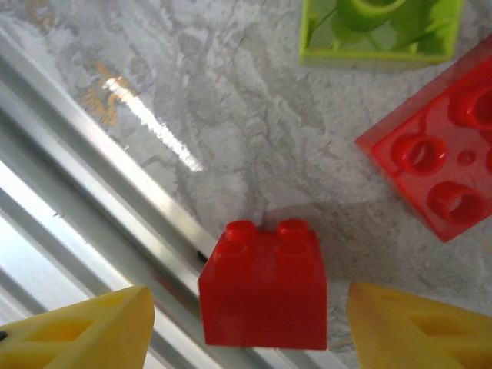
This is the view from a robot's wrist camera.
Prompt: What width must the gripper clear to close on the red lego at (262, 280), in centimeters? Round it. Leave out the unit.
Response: 3

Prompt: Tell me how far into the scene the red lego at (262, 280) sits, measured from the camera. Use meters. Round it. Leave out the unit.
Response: 0.07

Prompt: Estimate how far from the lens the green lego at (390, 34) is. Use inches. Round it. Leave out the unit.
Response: 3

